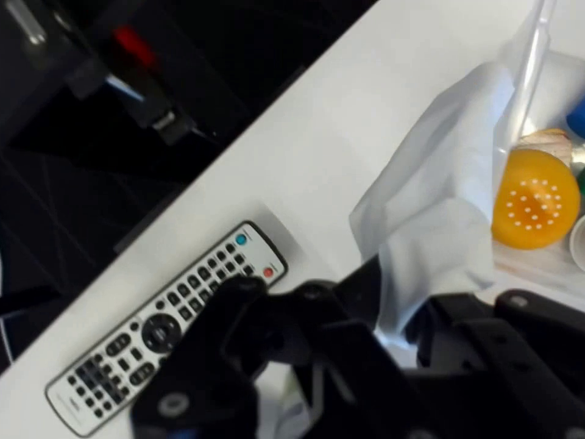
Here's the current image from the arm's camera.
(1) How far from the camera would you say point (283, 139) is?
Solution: 35.6 centimetres
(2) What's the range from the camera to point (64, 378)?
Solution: 34.8 centimetres
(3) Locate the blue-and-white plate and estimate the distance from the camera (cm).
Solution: blue-and-white plate not visible
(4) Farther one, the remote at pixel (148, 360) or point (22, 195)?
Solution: point (22, 195)
